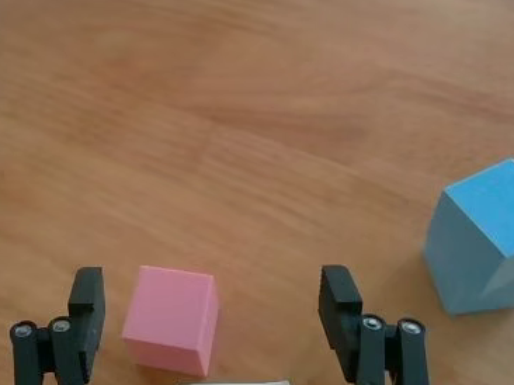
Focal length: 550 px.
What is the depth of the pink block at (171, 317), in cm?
22.0
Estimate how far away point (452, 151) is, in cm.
27.4
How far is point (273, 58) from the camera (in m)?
0.334
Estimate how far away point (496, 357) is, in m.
0.211
